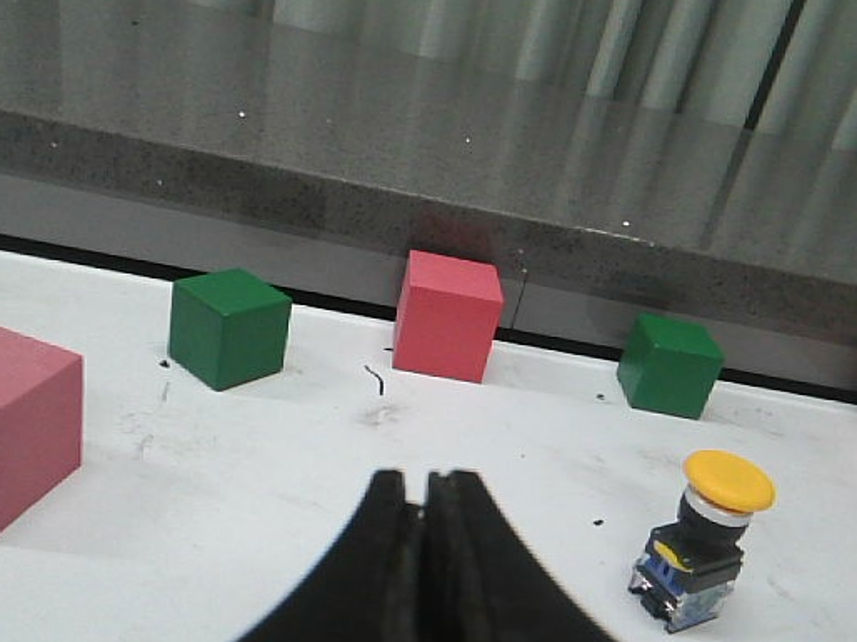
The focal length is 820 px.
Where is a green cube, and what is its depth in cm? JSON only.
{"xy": [227, 317], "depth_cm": 43.6}
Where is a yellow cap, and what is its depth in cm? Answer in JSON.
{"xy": [724, 479], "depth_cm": 34.6}
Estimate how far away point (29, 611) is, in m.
0.301
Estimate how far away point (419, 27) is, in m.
1.084
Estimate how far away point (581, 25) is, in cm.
109.7
